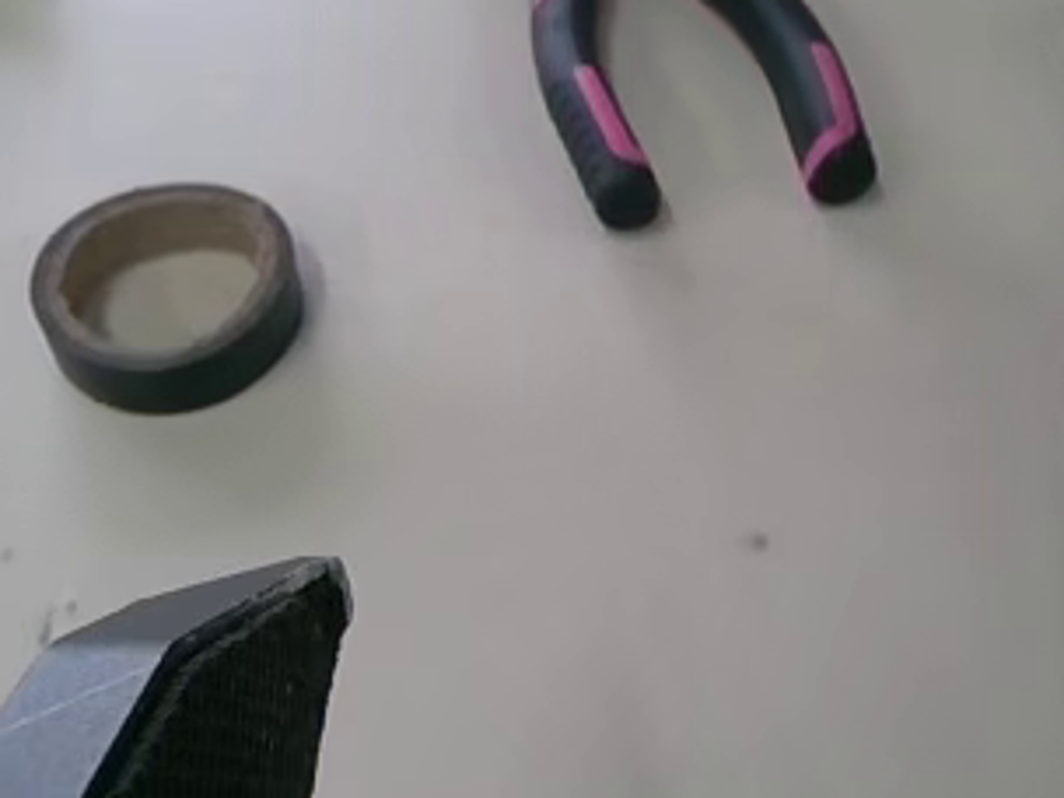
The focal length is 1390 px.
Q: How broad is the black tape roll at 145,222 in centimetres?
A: approximately 4.1 centimetres
